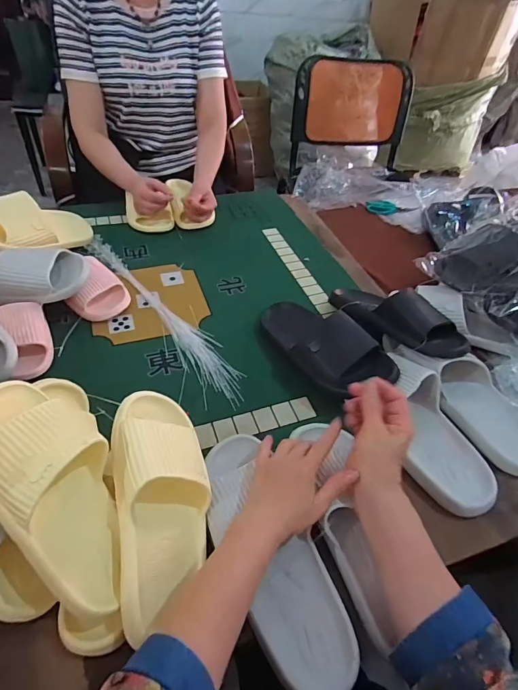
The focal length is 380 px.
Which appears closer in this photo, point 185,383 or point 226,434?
point 226,434

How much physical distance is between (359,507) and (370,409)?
0.348 ft

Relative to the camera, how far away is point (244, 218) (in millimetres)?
1016

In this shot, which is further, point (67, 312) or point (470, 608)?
point (67, 312)

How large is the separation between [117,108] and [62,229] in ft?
1.505

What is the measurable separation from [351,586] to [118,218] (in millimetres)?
950

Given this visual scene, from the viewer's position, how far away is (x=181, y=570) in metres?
0.400

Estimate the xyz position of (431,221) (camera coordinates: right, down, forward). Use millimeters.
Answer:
(459, -329, 1019)

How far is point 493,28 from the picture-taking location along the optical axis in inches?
81.06

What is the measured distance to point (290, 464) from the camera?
1.434 ft

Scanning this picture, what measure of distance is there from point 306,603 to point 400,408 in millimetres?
229

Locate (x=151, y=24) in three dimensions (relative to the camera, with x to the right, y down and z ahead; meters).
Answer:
(-0.272, -0.815, 0.973)

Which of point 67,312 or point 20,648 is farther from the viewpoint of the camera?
point 67,312

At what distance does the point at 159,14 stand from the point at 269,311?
0.869 meters

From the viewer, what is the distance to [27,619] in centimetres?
36.5

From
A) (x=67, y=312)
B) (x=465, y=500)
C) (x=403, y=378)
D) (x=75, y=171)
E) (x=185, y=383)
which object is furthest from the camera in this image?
(x=75, y=171)

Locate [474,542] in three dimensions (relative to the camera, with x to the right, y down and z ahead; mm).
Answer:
(263, 241, 467)

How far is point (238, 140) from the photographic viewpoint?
4.262 ft

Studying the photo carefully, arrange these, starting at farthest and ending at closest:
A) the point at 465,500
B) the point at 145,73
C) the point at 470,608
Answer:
the point at 145,73 > the point at 465,500 > the point at 470,608

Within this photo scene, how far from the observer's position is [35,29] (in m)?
2.025

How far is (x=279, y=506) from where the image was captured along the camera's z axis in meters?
0.394

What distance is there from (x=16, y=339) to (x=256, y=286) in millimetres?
445

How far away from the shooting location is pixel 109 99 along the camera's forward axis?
3.339 feet
